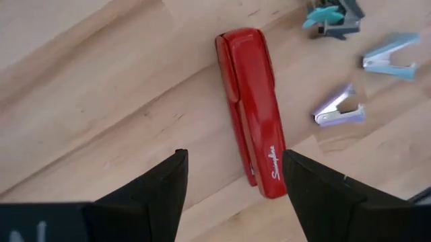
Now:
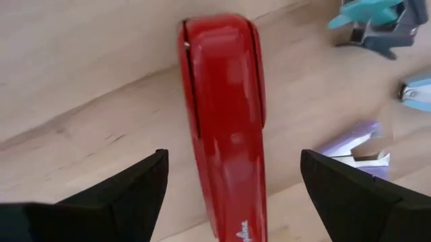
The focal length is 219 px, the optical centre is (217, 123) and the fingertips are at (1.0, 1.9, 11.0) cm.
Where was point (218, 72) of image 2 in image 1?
[246, 62]
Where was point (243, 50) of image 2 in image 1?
[258, 48]
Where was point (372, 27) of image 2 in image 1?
[328, 23]
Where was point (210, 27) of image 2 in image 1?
[239, 37]
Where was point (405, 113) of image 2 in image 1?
[368, 76]
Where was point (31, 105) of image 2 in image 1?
[130, 99]
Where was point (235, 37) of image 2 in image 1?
[253, 40]
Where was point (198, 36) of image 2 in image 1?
[232, 41]
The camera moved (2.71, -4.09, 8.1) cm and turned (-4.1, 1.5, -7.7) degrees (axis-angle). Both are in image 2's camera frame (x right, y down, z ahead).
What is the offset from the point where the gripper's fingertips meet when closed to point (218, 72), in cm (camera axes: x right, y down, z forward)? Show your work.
Match in image 1: (246, 62)
Lens distortion: small
Corrected for the turn = (246, 62) rotated by (4.1, -1.5, 7.7) degrees = (250, 49)
Disparity in x = 250 - 218 = 32 px
Pixels from centre = 250 - 217 = 33 px
Depth = (focal length * move right - pixels from centre * move ahead) / disparity = (219 * 2.71 - 33 * 8.1) / 32 = (593.49 - 267.3) / 32 = 326.19 / 32 = 10.2 cm
Right of the camera = (x - centre x) * depth / focal length = (218 - 217) * 10.2 / 219 = 0.0 cm
Down from the camera = (y - centre y) * depth / focal length = (72 - 123) * 10.2 / 219 = -2.4 cm
From the fingertips = (right, down, depth) - fingertips = (0.0, -2.4, 10.2) - (1.0, 1.9, 11.0) = (-1.0, -4.3, -0.8) cm
Between the fingers? no
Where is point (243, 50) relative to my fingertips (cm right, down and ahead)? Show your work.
Match in image 1: (258, 48)
Lens distortion: small
Corrected for the turn = (258, 48) rotated by (4.1, -1.5, 7.7) degrees = (264, 37)
Disparity in x = 264 - 243 = 21 px
Pixels from centre = 264 - 217 = 47 px
Depth = (focal length * move right - pixels from centre * move ahead) / disparity = (219 * 2.71 - 47 * 8.1) / 21 = (593.49 - 380.7) / 21 = 212.79 / 21 = 10.1 cm
Right of the camera = (x - centre x) * depth / focal length = (243 - 217) * 10.1 / 219 = 1.2 cm
Down from the camera = (y - centre y) * depth / focal length = (50 - 123) * 10.1 / 219 = -3.4 cm
From the fingertips = (right, down, depth) - fingertips = (1.2, -3.4, 10.1) - (1.0, 1.9, 11.0) = (0.2, -5.3, -0.9) cm
Between the fingers? no
